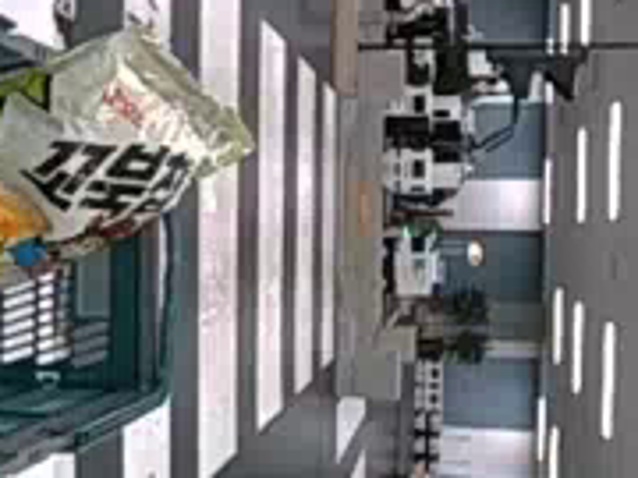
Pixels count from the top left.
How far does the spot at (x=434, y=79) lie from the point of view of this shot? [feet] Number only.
31.8

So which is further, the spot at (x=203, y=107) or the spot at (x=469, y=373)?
spot at (x=469, y=373)

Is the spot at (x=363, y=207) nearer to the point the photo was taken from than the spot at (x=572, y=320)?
Yes.

